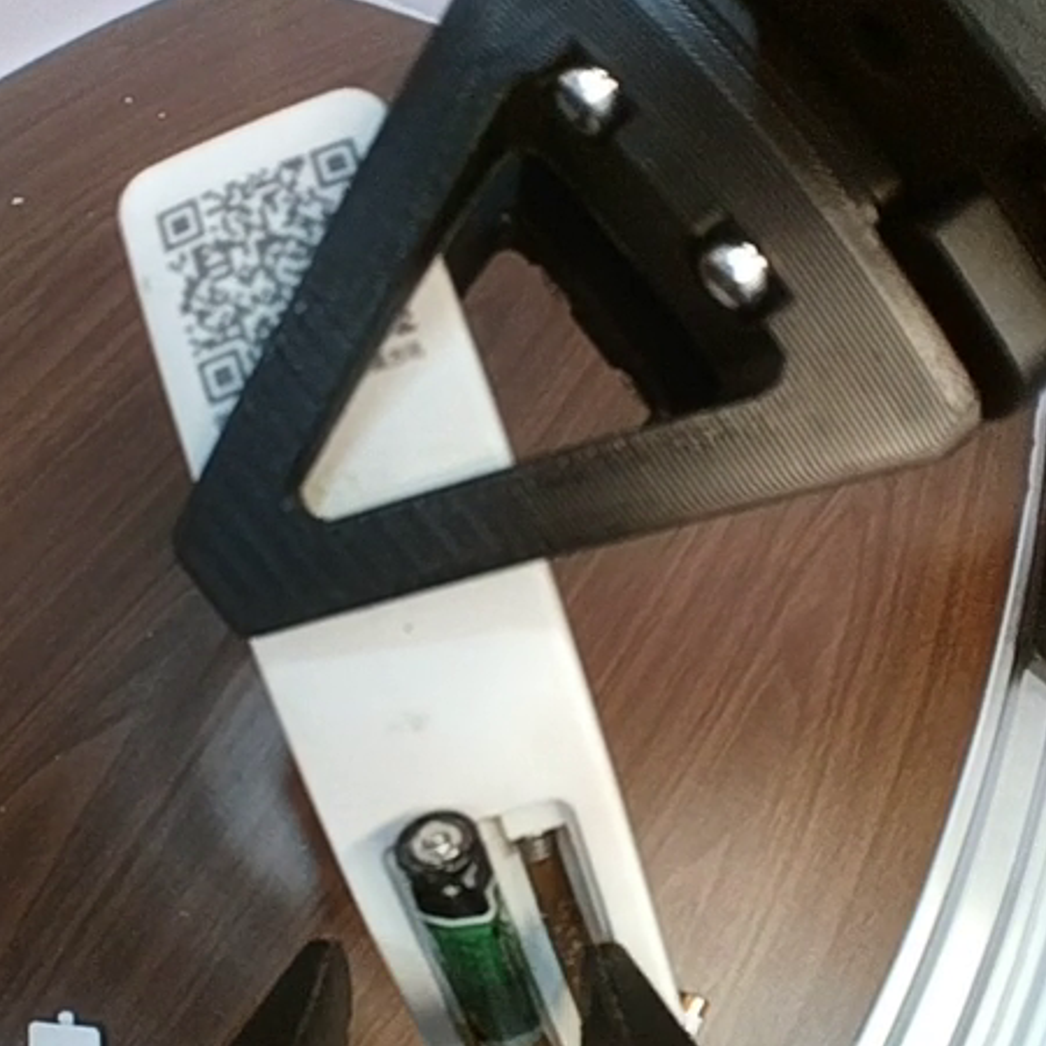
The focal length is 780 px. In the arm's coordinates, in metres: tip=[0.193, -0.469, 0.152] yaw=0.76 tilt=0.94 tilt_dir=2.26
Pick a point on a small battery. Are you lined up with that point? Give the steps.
Small battery: pixel (440, 849)
Spot straight below the gripper: (465, 978)
Gap right in the image ≈ -0.004 m
Gap up in the image ≈ 0.015 m
Image right, in the arm's axes = (cos(yaw), sin(yaw)) = (cos(0.76), sin(0.76)) = (0.725, 0.689)
Image up, in the arm's axes = (-sin(yaw), cos(yaw)) = (-0.689, 0.725)
Move = gap right × image right + gap up × image up = -0.004 × (0.725, 0.689) + 0.015 × (-0.689, 0.725) = (-0.013, 0.008) m
Target = tip + move = (0.193, -0.469) + (-0.013, 0.008) = (0.180, -0.461) m
Length of the move = √((-0.013)² + 0.008²) = 0.015 m
Lined up (within 0.02 m)? 0.015 < 0.02, so yes
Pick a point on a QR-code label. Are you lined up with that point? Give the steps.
QR-code label: pixel (242, 240)
Spot straight below the gripper: (465, 978)
Gap right in the image ≈ -0.031 m
Gap up in the image ≈ 0.073 m
Image right, in the arm's axes = (cos(yaw), sin(yaw)) = (cos(0.76), sin(0.76)) = (0.725, 0.689)
Image up, in the arm's axes = (-sin(yaw), cos(yaw)) = (-0.689, 0.725)
Move = gap right × image right + gap up × image up = -0.031 × (0.725, 0.689) + 0.073 × (-0.689, 0.725) = (-0.073, 0.032) m
Target = tip + move = (0.193, -0.469) + (-0.073, 0.032) = (0.120, -0.437) m
Length of the move = √((-0.073)² + 0.032²) = 0.080 m
Lined up (within 0.02 m)? 0.080 ≥ 0.02, so no
